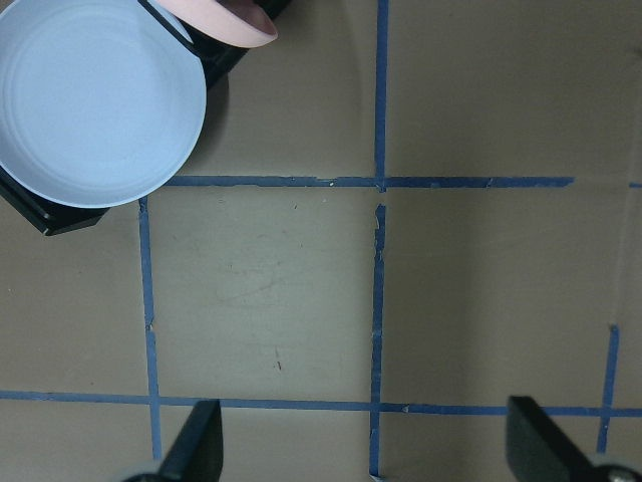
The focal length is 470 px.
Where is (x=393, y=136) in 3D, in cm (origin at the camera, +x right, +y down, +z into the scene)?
(6.7, -10.3, 44.9)

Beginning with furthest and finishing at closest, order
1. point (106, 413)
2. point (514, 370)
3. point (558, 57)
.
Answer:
point (106, 413) > point (514, 370) > point (558, 57)

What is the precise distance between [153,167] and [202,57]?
0.108 meters

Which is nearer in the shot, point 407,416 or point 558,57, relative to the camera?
point 558,57

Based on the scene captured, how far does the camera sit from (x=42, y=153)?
0.434 metres

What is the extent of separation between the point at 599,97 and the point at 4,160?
1.786ft

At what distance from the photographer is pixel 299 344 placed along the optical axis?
491 mm

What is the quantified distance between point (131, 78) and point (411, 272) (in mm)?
330

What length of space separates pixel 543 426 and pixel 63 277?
49.8 centimetres

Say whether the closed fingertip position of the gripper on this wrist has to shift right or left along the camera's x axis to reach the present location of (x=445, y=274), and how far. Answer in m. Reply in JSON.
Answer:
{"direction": "right", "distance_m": 0.111}

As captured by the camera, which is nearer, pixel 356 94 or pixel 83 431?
pixel 356 94

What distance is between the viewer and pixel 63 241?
487 mm

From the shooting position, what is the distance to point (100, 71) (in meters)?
0.442

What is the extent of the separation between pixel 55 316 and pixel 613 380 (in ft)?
1.940

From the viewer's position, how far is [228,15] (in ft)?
0.957

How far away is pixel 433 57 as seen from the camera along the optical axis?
1.426ft

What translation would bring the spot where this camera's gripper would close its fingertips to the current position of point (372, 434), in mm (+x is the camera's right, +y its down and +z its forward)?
(41, 150, 344)

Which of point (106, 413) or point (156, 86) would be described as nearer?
point (156, 86)

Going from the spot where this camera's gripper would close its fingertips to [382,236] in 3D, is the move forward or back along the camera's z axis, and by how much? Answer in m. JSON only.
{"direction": "forward", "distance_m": 0.306}

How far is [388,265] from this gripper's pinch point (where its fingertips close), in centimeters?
31.7

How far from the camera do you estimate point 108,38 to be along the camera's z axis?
0.436 metres

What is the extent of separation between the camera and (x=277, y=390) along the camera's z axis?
50.1 cm

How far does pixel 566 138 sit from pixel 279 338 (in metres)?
0.345

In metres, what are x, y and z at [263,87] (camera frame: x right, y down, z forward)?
(-0.058, -0.150, 0.449)

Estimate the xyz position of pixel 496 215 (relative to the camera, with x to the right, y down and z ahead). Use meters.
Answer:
(0.169, -0.027, 0.456)

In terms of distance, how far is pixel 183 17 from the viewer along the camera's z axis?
0.301 m

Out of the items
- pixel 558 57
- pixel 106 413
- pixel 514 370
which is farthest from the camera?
pixel 106 413
